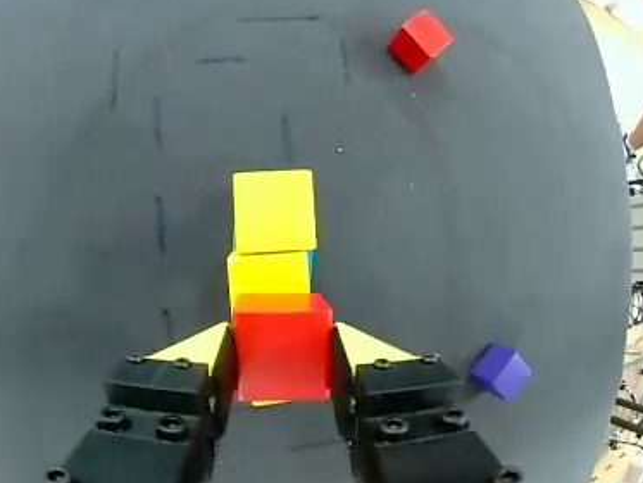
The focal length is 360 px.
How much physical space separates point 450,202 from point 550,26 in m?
0.249

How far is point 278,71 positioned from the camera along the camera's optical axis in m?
0.222

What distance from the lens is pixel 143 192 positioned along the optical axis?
206 mm

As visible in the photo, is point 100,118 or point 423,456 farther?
point 100,118

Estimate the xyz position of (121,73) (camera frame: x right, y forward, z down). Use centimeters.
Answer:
(-13.5, 20.0, -11.2)

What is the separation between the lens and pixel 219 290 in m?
0.217

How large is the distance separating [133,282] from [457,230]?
221 mm

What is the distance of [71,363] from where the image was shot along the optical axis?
0.195m

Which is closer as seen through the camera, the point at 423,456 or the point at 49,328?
the point at 423,456

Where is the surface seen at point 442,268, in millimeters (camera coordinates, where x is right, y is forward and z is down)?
(85, 247, 20)

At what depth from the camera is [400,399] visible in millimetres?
71

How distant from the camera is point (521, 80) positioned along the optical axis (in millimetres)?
266

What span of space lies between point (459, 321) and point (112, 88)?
29.4 cm

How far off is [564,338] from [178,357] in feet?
1.093

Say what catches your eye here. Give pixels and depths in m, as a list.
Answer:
- red cube (281, 347): 0.109 m
- yellow cubes (276, 211): 0.135 m

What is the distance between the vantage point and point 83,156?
0.643ft

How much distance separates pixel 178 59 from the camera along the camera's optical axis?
0.683 feet

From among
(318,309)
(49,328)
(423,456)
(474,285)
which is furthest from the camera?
(474,285)
